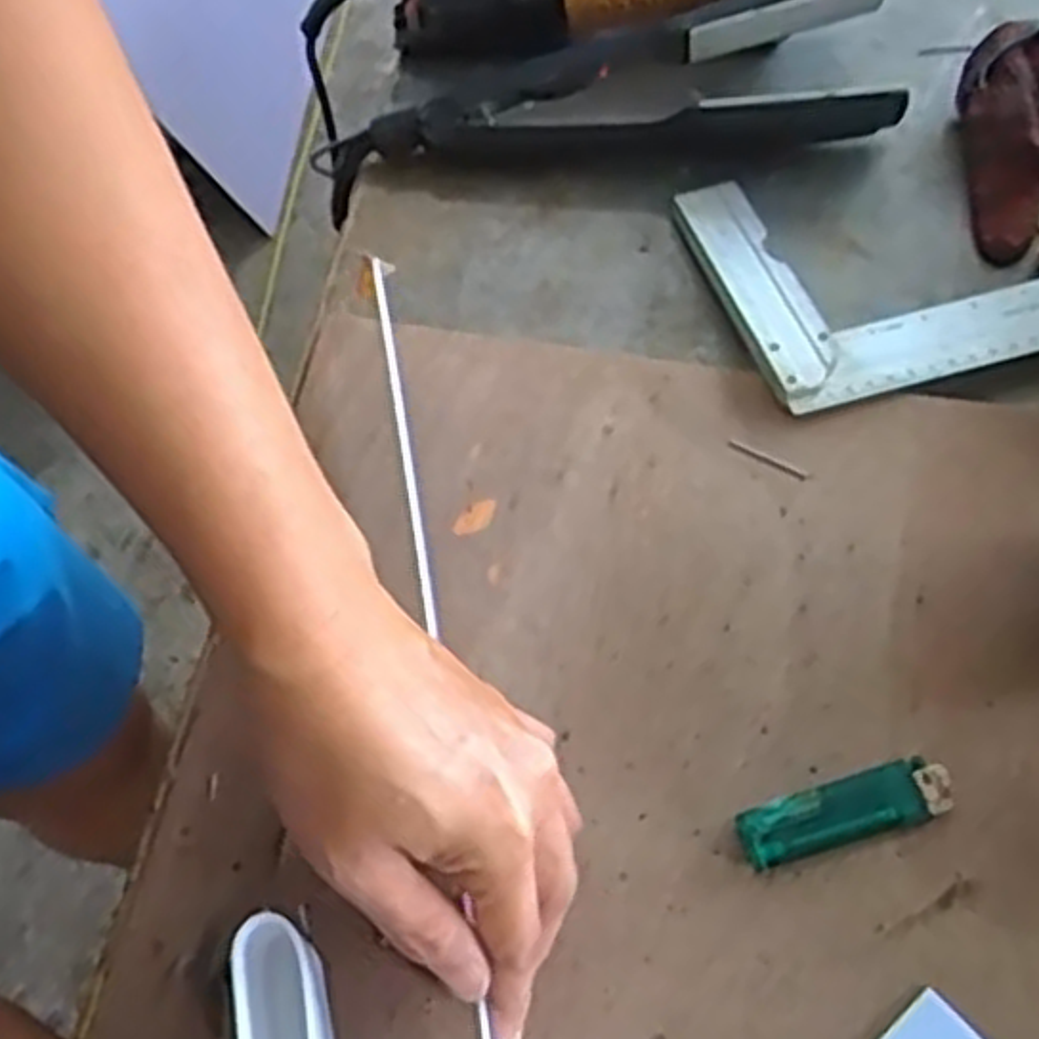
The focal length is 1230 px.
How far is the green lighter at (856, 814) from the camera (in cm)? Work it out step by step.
Edges: (739, 844), (949, 777)
Actual size ≈ 8.4 cm
Size in the image = √((949 − 739)² + (844 − 777)²) = 220 px
Depth = focal length × actual size / size in the image = 1230 × 8.4 / 220 = 47.0 cm
